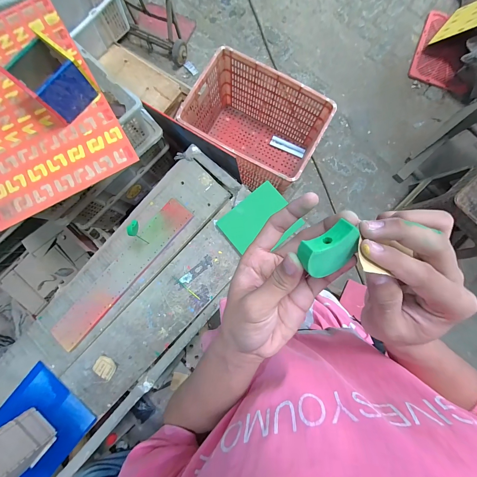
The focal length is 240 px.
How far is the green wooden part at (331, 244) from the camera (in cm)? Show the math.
Opposite edges: (302, 266), (359, 232)
Real span ≈ 4.6 cm
Span in pixels = √((359 - 302)² + (266 - 232)²) = 66 px
Distance = focal length · real span / span in pixels = 240 · 4.6 / 66 = 16.7 cm
